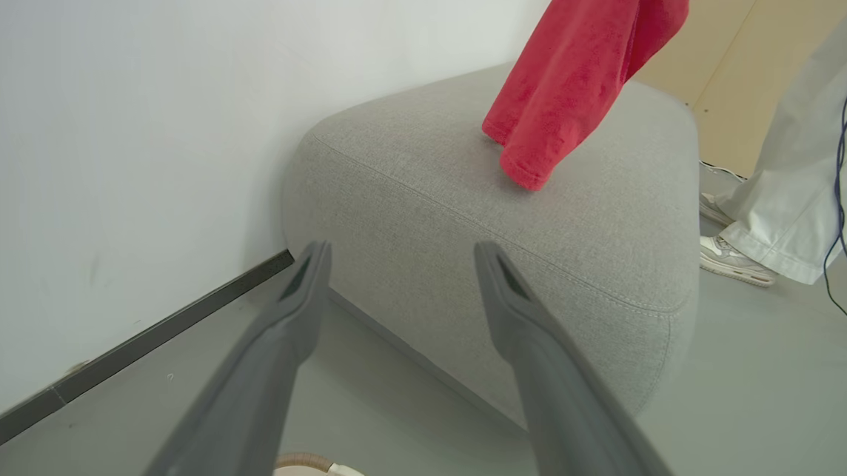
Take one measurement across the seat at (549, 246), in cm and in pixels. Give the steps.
Actual span ≈ 57.2 cm
Opposite edges: (286, 246), (698, 246)
Apparent span = 698 - 286 = 412 px
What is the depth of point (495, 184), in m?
0.416
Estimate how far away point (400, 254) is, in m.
0.439
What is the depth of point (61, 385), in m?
0.449
